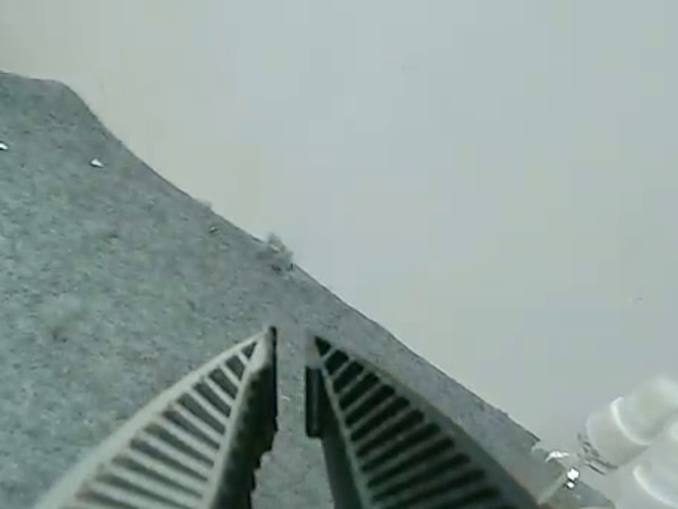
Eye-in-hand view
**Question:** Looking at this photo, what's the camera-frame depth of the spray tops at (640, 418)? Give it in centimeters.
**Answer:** Looks like 28.0 centimeters.

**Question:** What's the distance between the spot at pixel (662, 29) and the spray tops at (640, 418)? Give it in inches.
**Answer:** Close to 11.3 inches.

